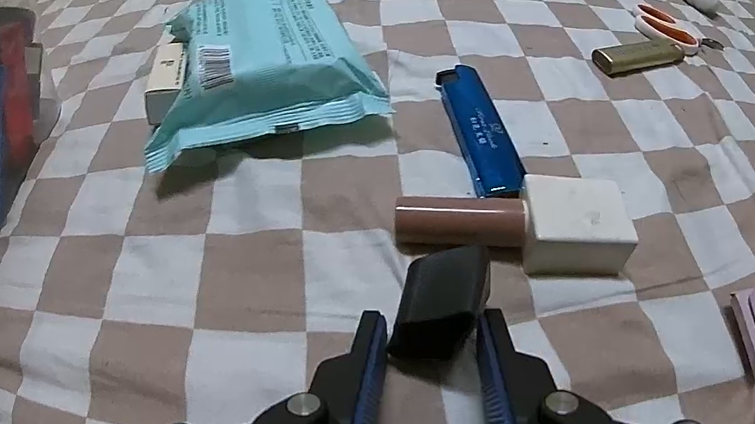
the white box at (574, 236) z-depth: 134 millimetres
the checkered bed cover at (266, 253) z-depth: 142 millimetres
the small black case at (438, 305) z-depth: 109 millimetres
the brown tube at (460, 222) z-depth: 141 millimetres
